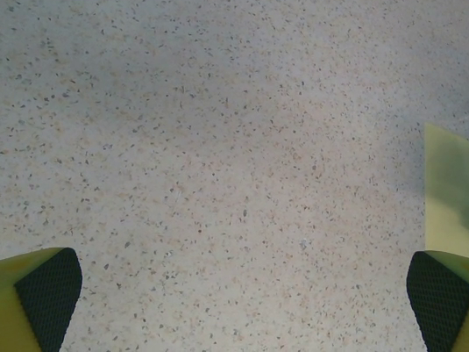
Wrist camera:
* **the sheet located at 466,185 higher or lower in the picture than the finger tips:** higher
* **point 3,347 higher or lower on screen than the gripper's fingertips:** lower
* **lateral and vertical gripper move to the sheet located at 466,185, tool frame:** right by 0.281 m; down by 0.170 m
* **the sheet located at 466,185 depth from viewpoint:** 0.425 m
